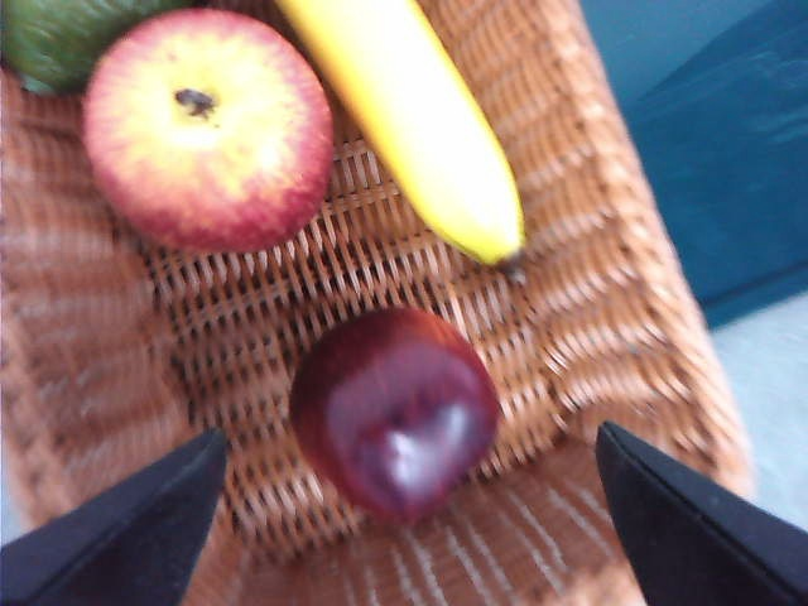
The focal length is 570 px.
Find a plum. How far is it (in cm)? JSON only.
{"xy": [395, 410], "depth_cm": 15.3}
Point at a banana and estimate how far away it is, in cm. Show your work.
Location: (417, 125)
Edge pixels: (371, 144), (465, 83)
Span in the image = √((465 − 371)² + (144 − 83)²) = 112 px
Actual span ≈ 3.8 cm
Distance = focal length × actual span / span in the image = 570 × 3.8 / 112 = 19.3 cm
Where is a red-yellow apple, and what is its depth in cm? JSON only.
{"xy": [207, 125], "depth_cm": 14.9}
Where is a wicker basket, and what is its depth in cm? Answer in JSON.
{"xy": [605, 316], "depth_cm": 19.2}
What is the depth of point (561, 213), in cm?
19.6
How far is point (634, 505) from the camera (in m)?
0.104
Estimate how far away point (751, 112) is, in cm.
24.9
